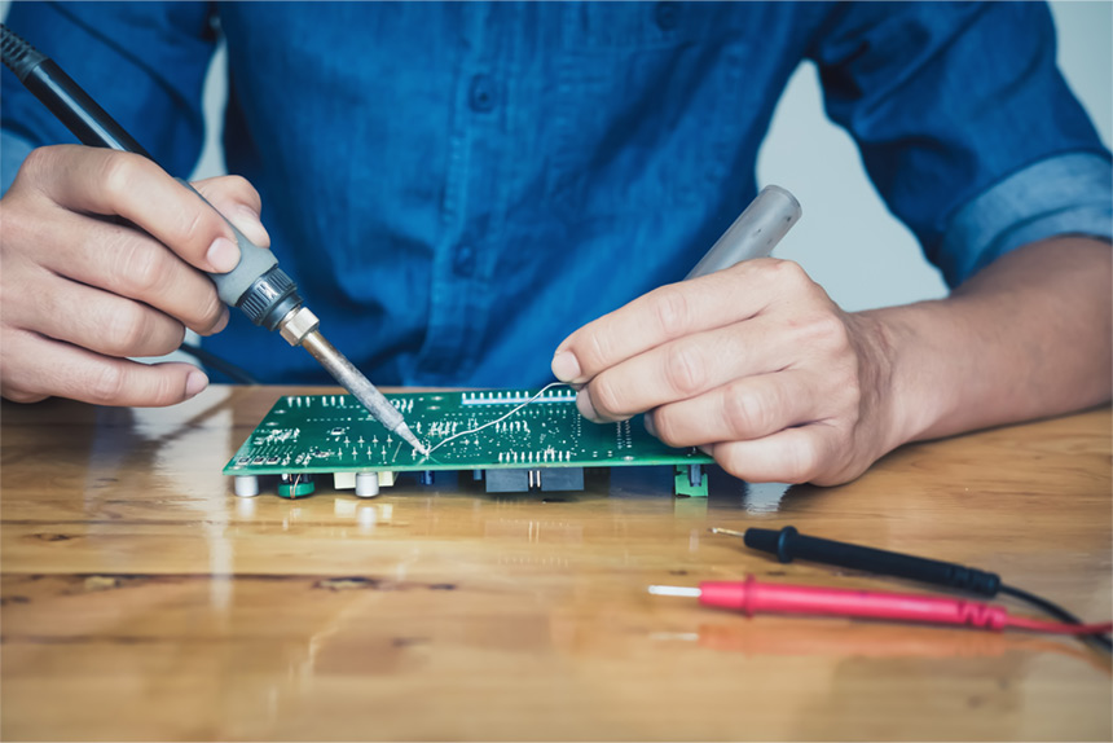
Q: I need the width of the gray soldering iron grip at (x=245, y=266).
A: 2.2 cm.
Q: What is the length of the electronic component at (x=441, y=417) at its widest or tallest, whichever is longer?
A: 15.7 cm.
Q: Determine the physical width of the soldering iron shaft at (x=359, y=387).
A: 0.7 cm.
Q: How far into the scene is the gray soldering iron grip at (x=245, y=266), counting from the camera?
A: 39.0 cm.
Q: Give me the depth of the soldering iron shaft at (x=359, y=387).
A: 40.3 cm.
